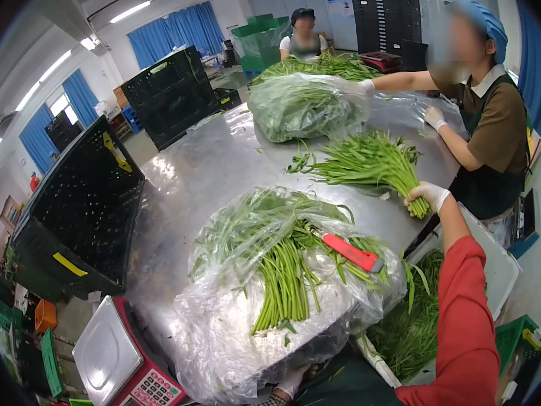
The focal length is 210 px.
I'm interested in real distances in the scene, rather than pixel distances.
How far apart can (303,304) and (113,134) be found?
95.8 cm

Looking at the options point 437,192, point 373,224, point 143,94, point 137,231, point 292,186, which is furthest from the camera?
point 143,94

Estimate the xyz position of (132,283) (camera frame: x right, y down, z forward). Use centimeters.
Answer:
(-43.3, 24.9, 50.8)

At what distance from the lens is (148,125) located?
126.4 centimetres

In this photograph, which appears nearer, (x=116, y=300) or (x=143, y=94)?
(x=116, y=300)

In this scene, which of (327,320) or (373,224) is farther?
(373,224)

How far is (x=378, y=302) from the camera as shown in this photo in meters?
0.311

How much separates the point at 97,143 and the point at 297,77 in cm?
92.4

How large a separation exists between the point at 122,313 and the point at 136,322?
0.078 metres

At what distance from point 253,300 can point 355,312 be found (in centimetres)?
21.1

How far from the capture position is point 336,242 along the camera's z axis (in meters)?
0.422

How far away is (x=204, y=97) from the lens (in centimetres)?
134.6

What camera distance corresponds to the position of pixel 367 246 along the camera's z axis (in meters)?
0.394

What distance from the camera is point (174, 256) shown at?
1.732ft

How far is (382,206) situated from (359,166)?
129mm

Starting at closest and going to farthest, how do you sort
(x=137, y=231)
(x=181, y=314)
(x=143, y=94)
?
(x=181, y=314) → (x=137, y=231) → (x=143, y=94)

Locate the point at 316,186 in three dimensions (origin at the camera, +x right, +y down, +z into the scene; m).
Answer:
(0.128, -0.045, 0.564)

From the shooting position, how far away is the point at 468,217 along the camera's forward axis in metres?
0.521

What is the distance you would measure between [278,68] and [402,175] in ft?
2.494

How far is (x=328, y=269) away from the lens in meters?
0.394

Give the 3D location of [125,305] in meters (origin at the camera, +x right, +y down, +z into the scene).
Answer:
(-0.399, 0.278, 0.412)

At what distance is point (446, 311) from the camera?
0.598 ft

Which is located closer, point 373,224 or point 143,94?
point 373,224
